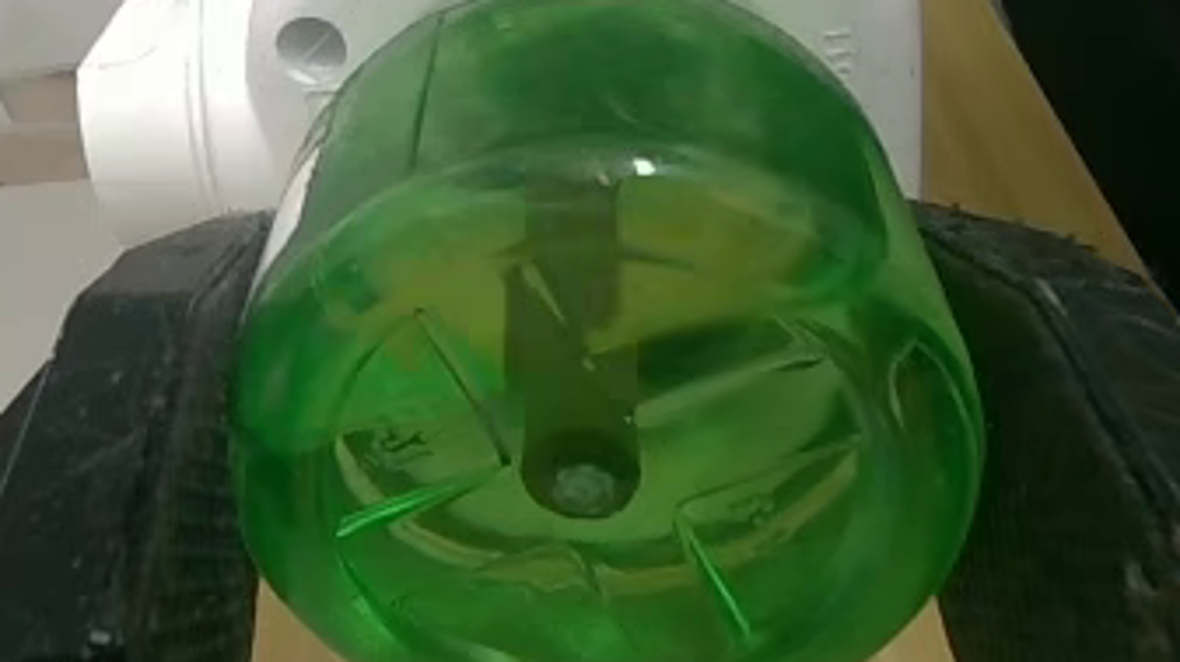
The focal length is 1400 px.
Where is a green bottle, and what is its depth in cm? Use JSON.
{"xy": [614, 418], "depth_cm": 7.7}
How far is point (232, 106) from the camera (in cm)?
12.3
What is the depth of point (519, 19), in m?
0.090
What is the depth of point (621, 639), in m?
0.082
